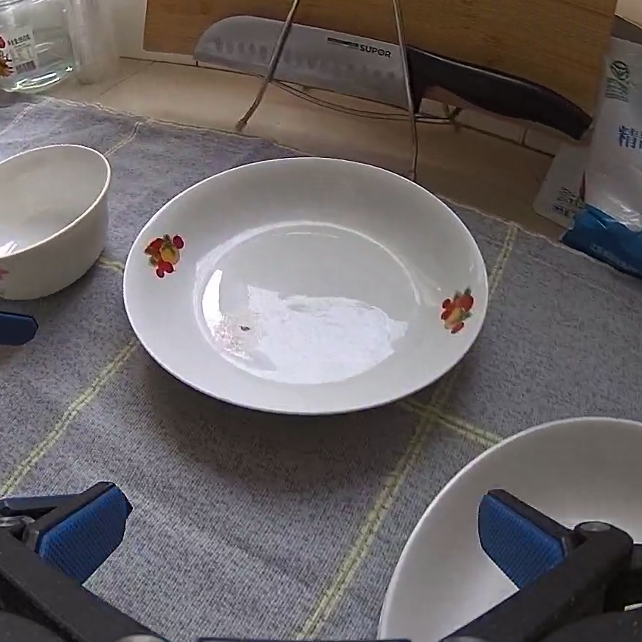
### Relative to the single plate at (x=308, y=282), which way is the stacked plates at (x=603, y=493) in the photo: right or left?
Right.

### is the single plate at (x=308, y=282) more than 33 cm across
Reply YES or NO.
NO.

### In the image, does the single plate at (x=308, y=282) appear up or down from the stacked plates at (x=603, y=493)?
Up.

